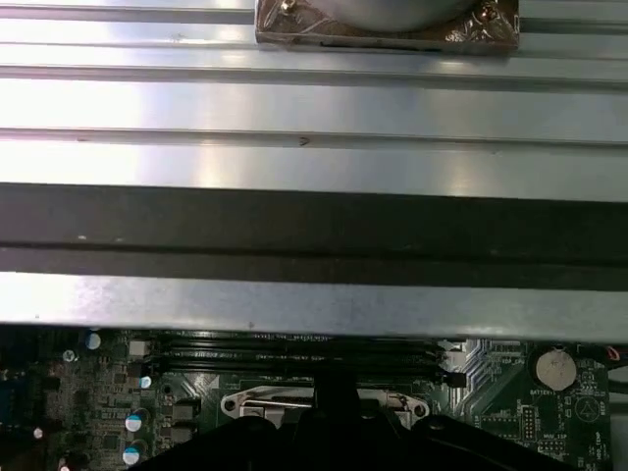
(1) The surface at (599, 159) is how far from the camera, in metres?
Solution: 0.23 m.
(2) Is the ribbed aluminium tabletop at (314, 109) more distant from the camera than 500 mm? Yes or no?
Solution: No.
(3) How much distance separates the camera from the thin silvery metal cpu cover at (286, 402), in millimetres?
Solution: 189 mm.
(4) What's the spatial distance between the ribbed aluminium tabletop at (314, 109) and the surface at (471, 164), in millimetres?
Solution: 100 mm.
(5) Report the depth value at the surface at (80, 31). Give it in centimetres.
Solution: 24 cm.
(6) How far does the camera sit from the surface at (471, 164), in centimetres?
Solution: 23 cm.
